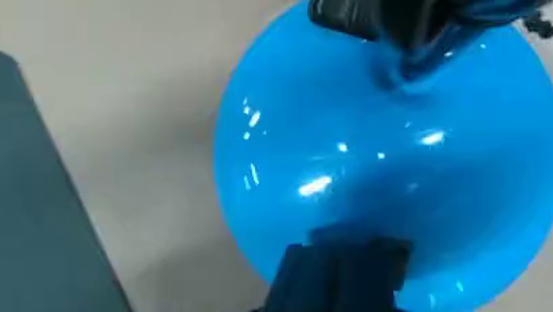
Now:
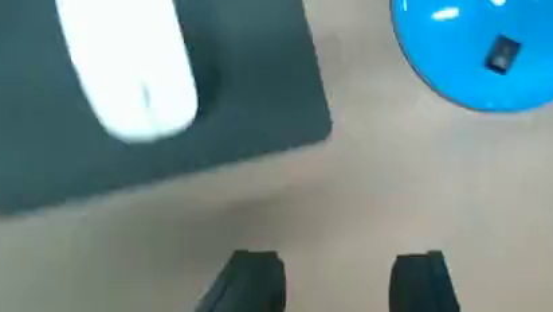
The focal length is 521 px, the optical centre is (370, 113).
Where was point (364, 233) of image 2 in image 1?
out of view
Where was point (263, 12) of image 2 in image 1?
[36, 251]
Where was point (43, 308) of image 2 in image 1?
out of view
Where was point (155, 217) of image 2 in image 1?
out of view
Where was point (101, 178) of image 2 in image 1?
out of view
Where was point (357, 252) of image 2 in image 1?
out of view
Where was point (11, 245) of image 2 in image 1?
out of view
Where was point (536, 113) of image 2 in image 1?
[483, 309]
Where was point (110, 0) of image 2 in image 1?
out of view
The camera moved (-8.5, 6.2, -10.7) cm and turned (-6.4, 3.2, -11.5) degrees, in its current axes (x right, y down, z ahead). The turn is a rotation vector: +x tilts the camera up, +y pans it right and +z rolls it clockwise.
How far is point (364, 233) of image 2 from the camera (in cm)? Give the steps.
In image 1: out of view, so can't triangulate
Depth by eye ≈ 32.5 cm
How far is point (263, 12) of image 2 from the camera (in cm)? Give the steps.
In image 1: (36, 251)
Lens distortion: small
Corrected for the turn = (36, 251) rotated by (6.4, -3.2, 11.5) degrees = (-16, 122)
Parallax in x = -16 − 263 = -279 px
Pixels from centre = -16 − 370 = -386 px
Depth = (focal length × move right − pixels from centre × move ahead) ÷ parallax = (521 × (-8.5) − (-386) × (-10.7)) ÷ (-279) = (-4428.5 − 4130.2) ÷ (-279) = -8558.7 ÷ (-279) = 30.7 cm
